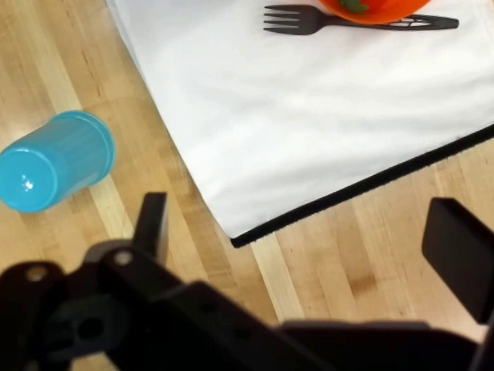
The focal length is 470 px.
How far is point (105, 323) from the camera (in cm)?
11.3
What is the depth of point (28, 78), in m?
0.45
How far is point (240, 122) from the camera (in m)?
0.44
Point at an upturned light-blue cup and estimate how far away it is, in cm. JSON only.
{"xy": [54, 162], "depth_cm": 34.6}
